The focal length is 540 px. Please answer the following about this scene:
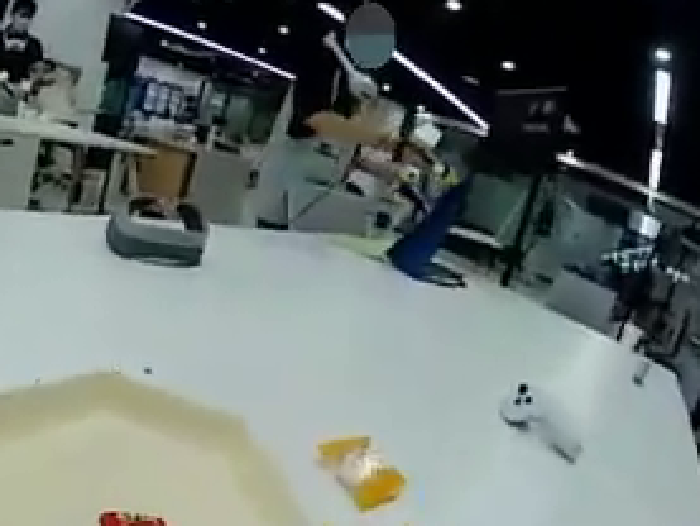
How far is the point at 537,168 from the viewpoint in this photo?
6.293 feet

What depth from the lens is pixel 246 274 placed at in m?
0.913

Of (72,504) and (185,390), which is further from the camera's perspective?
(185,390)

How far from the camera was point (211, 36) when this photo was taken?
18.421ft

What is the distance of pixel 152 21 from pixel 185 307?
5.697 meters

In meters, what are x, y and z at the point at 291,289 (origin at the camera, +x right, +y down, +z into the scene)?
(-0.101, 0.046, 0.924)

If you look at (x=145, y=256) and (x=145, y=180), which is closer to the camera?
(x=145, y=256)

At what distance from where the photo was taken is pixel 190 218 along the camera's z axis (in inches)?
34.63

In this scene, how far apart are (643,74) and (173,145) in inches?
169.54

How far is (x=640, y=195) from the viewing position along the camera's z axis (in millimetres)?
5471

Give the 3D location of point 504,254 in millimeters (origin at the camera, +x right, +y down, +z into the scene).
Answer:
(641, -42, 2151)

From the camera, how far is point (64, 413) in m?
0.331

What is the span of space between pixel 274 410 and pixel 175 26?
590.2 cm

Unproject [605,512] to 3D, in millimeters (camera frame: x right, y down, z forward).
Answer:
(293, 256, 491)

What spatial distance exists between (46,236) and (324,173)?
104.3 centimetres

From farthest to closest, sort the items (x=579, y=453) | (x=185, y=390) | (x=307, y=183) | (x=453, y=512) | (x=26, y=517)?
1. (x=307, y=183)
2. (x=579, y=453)
3. (x=185, y=390)
4. (x=453, y=512)
5. (x=26, y=517)

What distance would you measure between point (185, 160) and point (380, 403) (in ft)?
13.923

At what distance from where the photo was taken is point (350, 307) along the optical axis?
36.82 inches

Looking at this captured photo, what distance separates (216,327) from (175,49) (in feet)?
18.460

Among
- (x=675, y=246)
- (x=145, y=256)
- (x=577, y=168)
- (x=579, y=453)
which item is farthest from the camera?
(x=577, y=168)

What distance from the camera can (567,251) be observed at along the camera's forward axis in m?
5.724

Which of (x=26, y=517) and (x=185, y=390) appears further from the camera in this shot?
(x=185, y=390)

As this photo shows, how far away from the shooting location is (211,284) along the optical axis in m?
0.793
